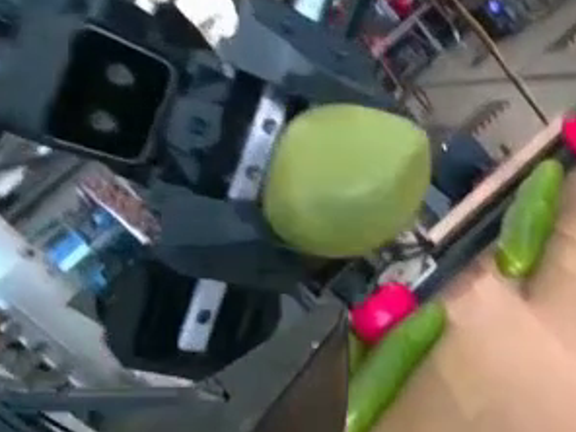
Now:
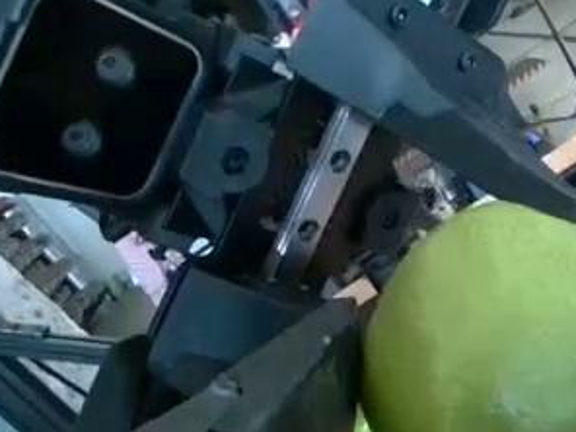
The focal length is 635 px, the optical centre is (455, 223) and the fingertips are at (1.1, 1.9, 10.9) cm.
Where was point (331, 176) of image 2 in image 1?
[264, 135]
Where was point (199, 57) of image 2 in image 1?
[171, 67]
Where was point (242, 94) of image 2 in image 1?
[201, 88]
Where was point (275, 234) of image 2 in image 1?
[230, 183]
